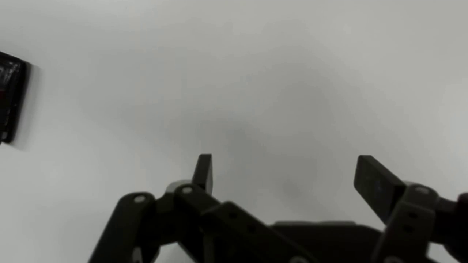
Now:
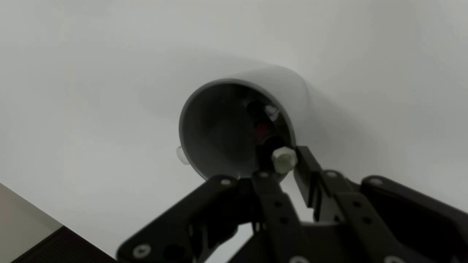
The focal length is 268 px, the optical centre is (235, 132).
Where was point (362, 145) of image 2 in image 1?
out of view
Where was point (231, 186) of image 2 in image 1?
on the gripper
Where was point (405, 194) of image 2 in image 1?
on the gripper
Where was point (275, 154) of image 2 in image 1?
moved
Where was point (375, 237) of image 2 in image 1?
on the gripper
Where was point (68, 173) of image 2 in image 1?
out of view
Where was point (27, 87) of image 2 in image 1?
out of view
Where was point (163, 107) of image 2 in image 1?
out of view
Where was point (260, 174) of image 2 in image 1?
on the gripper
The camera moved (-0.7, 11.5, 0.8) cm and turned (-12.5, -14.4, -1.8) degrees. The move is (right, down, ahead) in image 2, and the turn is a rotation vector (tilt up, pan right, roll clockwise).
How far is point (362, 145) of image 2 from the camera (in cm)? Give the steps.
Match in image 1: out of view, so can't triangulate
Estimated depth: about 27.8 cm
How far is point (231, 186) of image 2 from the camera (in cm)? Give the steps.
Match in image 1: it moves with the camera, so can't triangulate
Estimated depth: about 11.7 cm
